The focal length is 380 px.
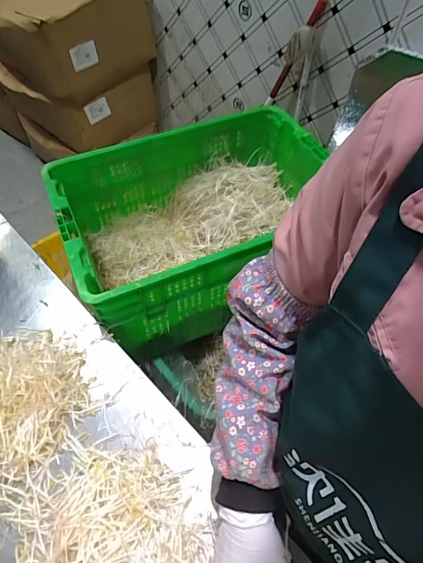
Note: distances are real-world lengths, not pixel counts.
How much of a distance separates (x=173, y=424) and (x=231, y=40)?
138.2 cm

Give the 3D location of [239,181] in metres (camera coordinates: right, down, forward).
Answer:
(0.072, -0.257, 0.985)

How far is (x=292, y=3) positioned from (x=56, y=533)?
1.428m

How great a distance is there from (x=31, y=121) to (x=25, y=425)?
1.692 m

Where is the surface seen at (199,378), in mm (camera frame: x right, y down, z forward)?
(-32, 266, 1048)

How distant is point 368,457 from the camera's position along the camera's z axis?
0.889ft

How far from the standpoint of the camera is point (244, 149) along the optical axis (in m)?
1.009

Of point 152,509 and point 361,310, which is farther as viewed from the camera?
point 152,509

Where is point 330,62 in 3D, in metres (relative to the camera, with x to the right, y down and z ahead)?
(0.368, -0.679, 1.186)

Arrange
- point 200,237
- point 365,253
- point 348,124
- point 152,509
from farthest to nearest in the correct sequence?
point 348,124
point 200,237
point 152,509
point 365,253

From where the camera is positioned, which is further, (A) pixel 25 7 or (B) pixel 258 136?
(A) pixel 25 7

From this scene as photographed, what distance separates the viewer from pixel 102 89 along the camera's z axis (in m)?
1.619

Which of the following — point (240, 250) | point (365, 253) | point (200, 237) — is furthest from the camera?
point (200, 237)

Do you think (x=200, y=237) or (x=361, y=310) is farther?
(x=200, y=237)

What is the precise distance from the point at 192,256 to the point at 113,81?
112.0 cm

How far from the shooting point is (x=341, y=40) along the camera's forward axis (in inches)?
44.35

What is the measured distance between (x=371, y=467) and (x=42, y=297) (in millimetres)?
625

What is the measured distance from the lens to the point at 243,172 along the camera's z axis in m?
0.993

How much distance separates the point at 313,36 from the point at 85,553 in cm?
133.8

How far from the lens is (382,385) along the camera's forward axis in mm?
257

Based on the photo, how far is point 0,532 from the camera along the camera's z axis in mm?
501

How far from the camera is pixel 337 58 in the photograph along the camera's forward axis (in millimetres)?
1168

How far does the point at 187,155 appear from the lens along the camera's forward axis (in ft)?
3.163
